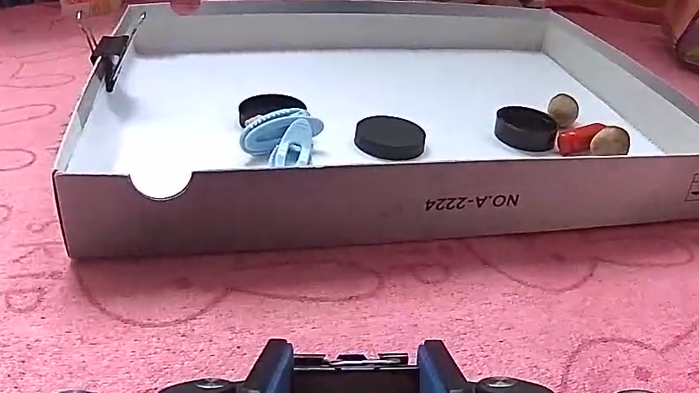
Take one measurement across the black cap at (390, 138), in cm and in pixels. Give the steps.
Real size ≈ 3.3 cm
Opposite edges: (355, 133), (425, 143)
Apparent size = sqrt((425 - 355)^2 + (143 - 133)^2) = 71 px
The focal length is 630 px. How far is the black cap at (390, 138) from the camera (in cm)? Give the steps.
Depth = focal length * real size / apparent size = 630 * 3.3 / 71 = 29.3 cm
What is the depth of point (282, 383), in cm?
12.6
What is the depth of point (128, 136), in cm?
28.4
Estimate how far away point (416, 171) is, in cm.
21.6
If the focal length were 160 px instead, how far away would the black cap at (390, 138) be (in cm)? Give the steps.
Depth = focal length * real size / apparent size = 160 * 3.3 / 71 = 7.4 cm
